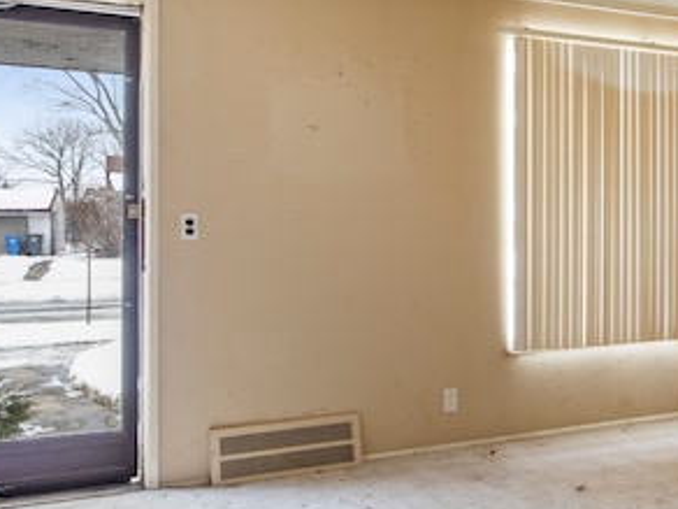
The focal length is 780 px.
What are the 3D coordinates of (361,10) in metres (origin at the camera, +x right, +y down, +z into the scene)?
(0.12, -1.20, 3.80)

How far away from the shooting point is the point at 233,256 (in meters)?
3.68

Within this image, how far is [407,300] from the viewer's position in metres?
3.94

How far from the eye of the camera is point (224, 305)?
12.1 feet

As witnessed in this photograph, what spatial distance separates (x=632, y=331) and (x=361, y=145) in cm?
187

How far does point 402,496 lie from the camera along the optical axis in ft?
11.1

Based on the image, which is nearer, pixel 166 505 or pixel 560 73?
pixel 166 505

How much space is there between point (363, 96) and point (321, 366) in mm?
1324

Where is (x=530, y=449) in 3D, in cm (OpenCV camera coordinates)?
(99, 100, 395)

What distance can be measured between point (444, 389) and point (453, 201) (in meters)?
0.97

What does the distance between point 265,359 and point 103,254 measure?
2.85ft

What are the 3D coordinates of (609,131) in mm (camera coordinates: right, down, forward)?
(1512, -687, 4167)

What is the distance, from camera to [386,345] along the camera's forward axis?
3920 millimetres

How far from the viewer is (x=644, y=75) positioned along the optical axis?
13.9 ft

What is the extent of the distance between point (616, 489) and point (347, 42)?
2.41 m

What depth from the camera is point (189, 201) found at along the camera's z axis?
11.8ft

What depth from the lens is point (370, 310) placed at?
389cm

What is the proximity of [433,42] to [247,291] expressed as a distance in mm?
1543

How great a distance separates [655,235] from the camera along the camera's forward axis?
4.29 m
